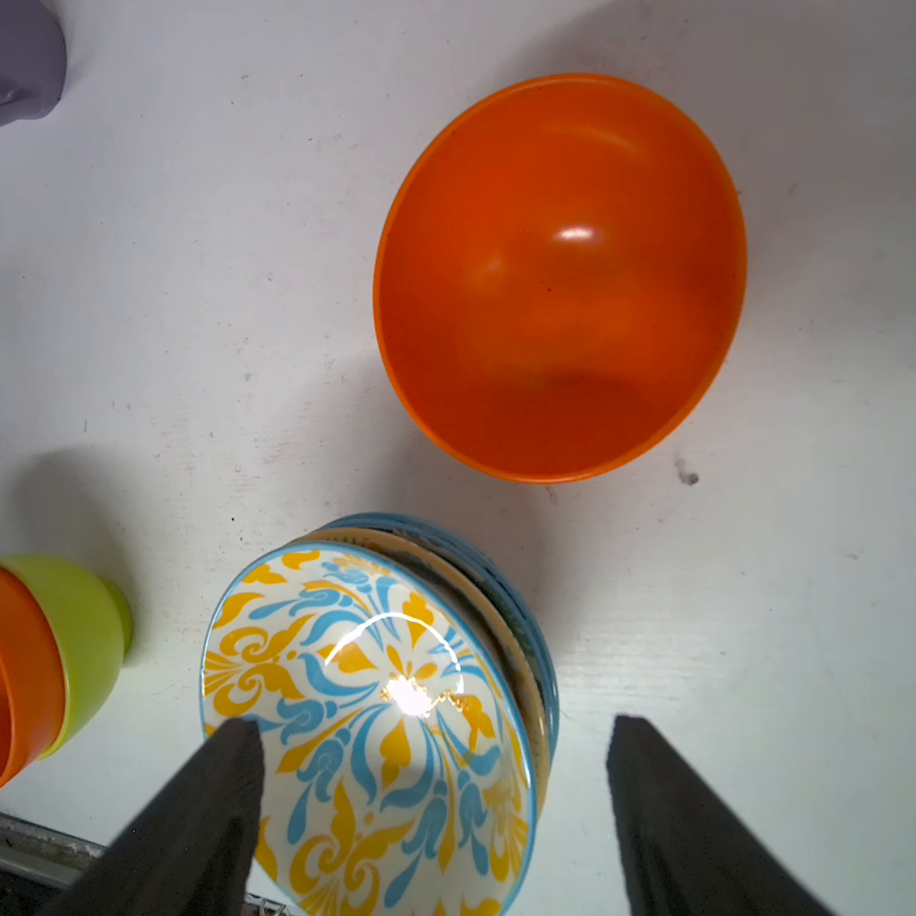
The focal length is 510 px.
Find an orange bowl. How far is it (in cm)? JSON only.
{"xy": [562, 259], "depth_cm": 19.6}
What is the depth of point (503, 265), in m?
0.198
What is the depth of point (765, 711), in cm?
19.7
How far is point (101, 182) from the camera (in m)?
0.297
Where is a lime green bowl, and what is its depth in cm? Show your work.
Position in the image: (83, 602)
Endpoints: (38, 555), (96, 711)
Size in the image = √((96 − 38)² + (711 − 555)²) = 166 px
Actual size ≈ 9.0 cm
Distance from the camera = focal length × actual size / size in the image = 510 × 9.0 / 166 = 27.7 cm
